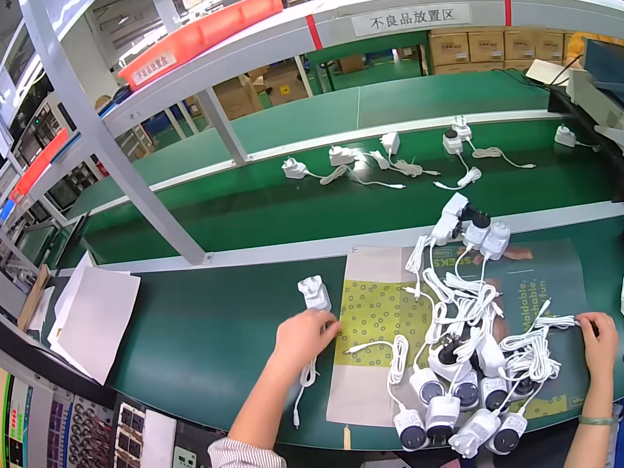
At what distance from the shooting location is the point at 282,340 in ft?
1.484

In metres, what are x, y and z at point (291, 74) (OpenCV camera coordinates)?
(-0.261, -1.639, 2.744)

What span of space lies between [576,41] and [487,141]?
0.897 meters

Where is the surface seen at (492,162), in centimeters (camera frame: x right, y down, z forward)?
(48.0, -19.2, 66.8)

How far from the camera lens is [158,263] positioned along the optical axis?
869mm

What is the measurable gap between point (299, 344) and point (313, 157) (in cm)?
61.3

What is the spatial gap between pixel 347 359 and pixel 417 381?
13.6cm

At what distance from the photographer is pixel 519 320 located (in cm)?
41.4

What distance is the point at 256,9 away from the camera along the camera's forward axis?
49.4cm

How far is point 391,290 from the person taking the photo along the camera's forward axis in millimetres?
549

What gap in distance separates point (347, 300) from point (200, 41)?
1.826ft

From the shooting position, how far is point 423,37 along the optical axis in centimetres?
206.3

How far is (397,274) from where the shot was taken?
564 mm

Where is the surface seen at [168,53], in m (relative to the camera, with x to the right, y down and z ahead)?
(-0.267, -0.306, 0.403)

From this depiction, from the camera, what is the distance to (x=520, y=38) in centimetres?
161.9

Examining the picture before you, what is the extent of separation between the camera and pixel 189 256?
30.99 inches
